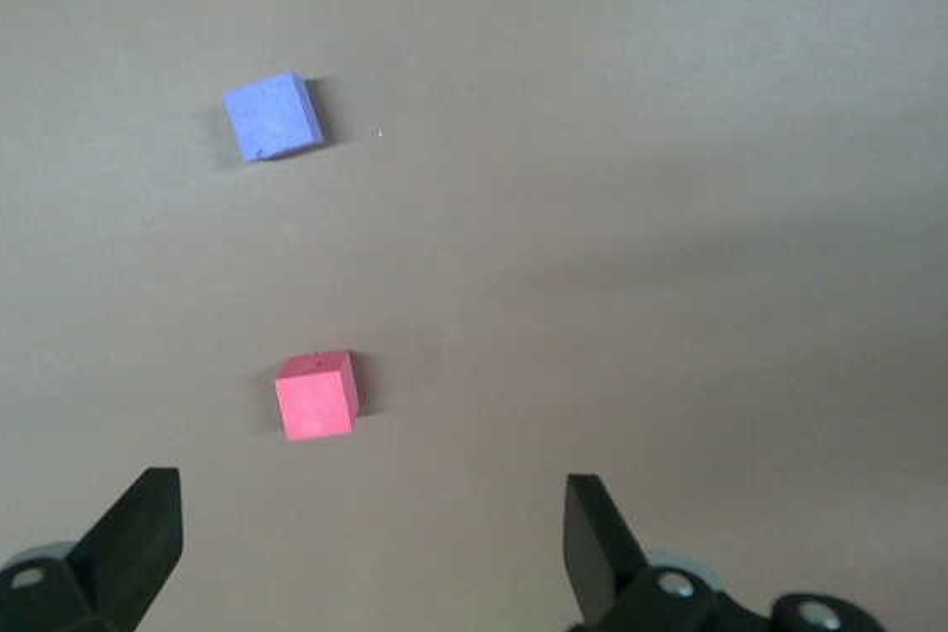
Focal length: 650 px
[request] Could you check whether the purple-blue cube near x=273, y=118 is right or left of the gripper in this image?
A) left B) right
[reply] A)
[request] To get the pinkish-red cube near x=315, y=384 onto the purple-blue cube near x=273, y=118, is the required image direction down or up?
A) down B) up
[reply] B)
[request] In this wrist photo, which way must the pinkish-red cube near x=315, y=384 be shifted sideways to sit at the horizontal centre?
A) left B) right
[reply] B)
